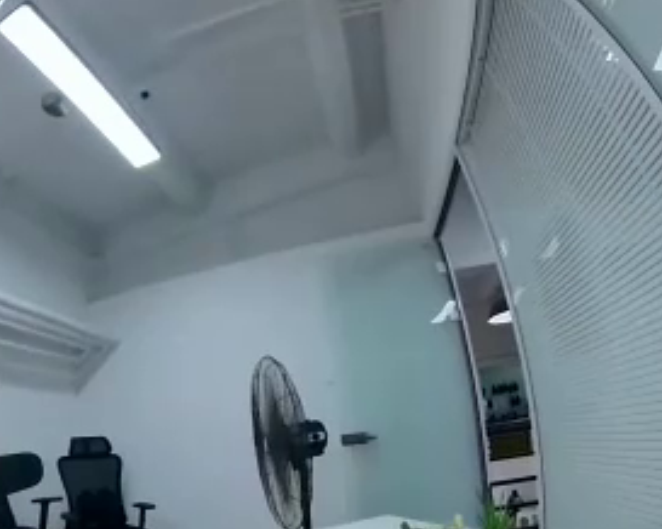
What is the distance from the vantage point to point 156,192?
10.576 feet

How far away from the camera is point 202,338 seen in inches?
108.77

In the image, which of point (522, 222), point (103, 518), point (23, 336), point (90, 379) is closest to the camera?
point (522, 222)

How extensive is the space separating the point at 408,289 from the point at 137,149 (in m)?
2.08

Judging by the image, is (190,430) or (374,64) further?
(374,64)

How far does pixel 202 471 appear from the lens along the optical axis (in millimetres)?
2303

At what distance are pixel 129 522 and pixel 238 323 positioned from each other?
1892 millimetres

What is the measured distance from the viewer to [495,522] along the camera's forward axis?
54.2cm

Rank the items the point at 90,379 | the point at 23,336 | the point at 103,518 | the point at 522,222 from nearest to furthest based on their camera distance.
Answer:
1. the point at 522,222
2. the point at 103,518
3. the point at 23,336
4. the point at 90,379

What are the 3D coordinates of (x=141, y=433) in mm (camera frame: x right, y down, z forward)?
(-1469, 1336, 2449)

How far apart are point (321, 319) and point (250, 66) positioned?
74.43 inches

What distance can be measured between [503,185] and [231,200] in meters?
2.34

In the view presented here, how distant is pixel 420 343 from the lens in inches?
102.99

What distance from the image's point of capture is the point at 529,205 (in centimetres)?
149.2

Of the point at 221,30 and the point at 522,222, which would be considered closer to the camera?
the point at 522,222

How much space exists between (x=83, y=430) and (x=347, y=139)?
11.359 feet

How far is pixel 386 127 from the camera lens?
3.47 metres

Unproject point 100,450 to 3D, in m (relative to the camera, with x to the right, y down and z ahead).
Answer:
(-1.673, 1.367, 2.124)

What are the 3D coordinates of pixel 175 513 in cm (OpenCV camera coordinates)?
(-107.4, 186.8, 217.2)

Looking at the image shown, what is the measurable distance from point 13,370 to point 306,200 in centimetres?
283.6

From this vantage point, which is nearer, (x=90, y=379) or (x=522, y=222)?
(x=522, y=222)

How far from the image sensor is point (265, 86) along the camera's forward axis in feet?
9.10

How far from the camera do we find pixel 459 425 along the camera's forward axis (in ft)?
7.77
